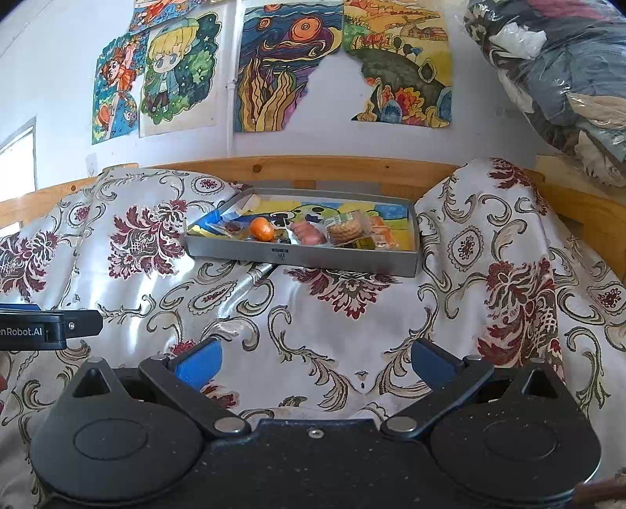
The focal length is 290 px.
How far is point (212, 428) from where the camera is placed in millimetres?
53

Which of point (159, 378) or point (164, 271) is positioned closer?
point (159, 378)

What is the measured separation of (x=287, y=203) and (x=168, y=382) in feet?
1.875

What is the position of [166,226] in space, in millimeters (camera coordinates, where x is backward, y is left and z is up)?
(-454, 258, 75)

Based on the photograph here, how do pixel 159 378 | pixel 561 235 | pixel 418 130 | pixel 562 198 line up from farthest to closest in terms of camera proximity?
1. pixel 418 130
2. pixel 562 198
3. pixel 561 235
4. pixel 159 378

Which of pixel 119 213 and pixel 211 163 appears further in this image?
pixel 211 163

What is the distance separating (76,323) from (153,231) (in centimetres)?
33.1

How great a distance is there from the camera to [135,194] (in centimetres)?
47.3

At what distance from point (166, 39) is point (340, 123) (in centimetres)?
59.5

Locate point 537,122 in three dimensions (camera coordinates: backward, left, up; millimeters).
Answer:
(-379, -417, 278)

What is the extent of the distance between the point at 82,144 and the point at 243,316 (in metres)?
0.973

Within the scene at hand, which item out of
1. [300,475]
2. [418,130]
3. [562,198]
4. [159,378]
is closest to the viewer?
[300,475]

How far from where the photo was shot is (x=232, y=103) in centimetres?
63.0

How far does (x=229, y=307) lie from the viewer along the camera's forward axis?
1.141 feet

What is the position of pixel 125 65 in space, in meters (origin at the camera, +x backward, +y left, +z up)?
(-0.602, 0.602, 0.647)

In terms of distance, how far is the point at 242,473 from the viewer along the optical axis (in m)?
0.042

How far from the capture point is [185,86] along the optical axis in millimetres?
622

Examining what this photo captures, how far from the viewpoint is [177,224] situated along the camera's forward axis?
1.514ft

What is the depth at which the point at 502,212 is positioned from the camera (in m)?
0.341

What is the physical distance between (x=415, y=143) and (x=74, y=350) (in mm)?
747

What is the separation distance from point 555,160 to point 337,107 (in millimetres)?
524

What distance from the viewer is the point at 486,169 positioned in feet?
1.416
